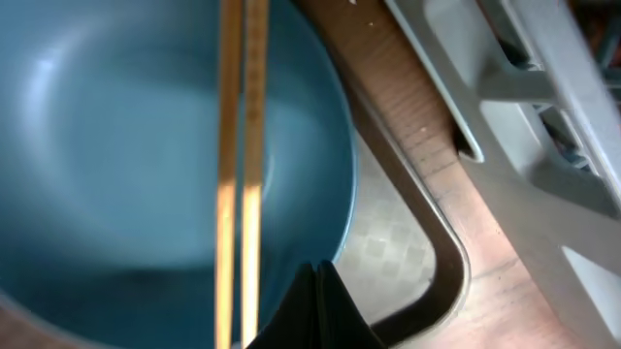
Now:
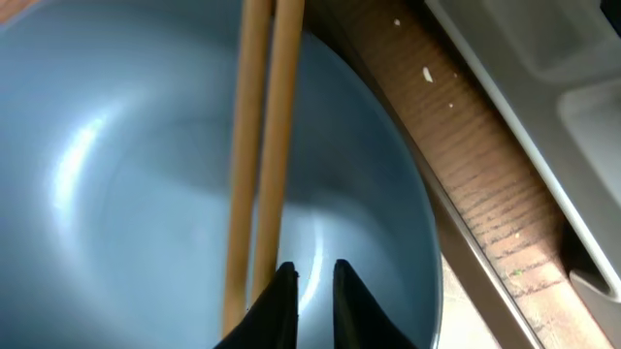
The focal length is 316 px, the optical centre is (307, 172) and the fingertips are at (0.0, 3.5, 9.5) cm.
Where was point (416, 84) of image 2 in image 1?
[343, 7]
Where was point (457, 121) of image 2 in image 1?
[377, 37]
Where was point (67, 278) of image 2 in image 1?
[49, 201]
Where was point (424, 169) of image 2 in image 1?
[351, 82]
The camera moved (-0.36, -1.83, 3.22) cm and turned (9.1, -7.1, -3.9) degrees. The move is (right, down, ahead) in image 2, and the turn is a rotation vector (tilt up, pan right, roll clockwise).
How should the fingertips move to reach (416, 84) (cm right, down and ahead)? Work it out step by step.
In image 1: (343, 7)
Lens distortion: small
Without the rotation = (343, 7) rotated by (-9.1, 7.1, 3.9) degrees = (389, 67)
Parallax in x = 389 - 416 = -27 px
Pixels from centre = 389 - 307 = 82 px
Depth = (focal length * move right - pixels from centre * move ahead) / parallax = (316 * (-0.36) - 82 * 3.22) / (-27) = (-113.76 - 264.04) / (-27) = -377.8 / (-27) = 14.0 cm
Right of the camera = (x - centre x) * depth / focal length = (416 - 307) * 14.0 / 316 = 4.8 cm
Down from the camera = (y - centre y) * depth / focal length = (84 - 172) * 14.0 / 316 = -3.9 cm
Offset = (right, down, depth) - fingertips = (4.8, -3.9, 14.0) - (0.0, 3.5, 9.5) = (4.8, -7.4, 4.5) cm
Between the fingers? no
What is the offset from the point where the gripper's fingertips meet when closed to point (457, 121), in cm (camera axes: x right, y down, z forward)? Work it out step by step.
In image 1: (377, 37)
Lens distortion: small
Without the rotation = (377, 37) rotated by (-9.1, 7.1, 3.9) degrees = (422, 95)
Parallax in x = 422 - 457 = -35 px
Pixels from centre = 422 - 307 = 115 px
Depth = (focal length * move right - pixels from centre * move ahead) / parallax = (316 * (-0.36) - 115 * 3.22) / (-35) = (-113.76 - 370.3) / (-35) = -484.06 / (-35) = 13.8 cm
Right of the camera = (x - centre x) * depth / focal length = (457 - 307) * 13.8 / 316 = 6.6 cm
Down from the camera = (y - centre y) * depth / focal length = (121 - 172) * 13.8 / 316 = -2.2 cm
Offset = (right, down, depth) - fingertips = (6.6, -2.2, 13.8) - (0.0, 3.5, 9.5) = (6.6, -5.7, 4.3) cm
Between the fingers? no
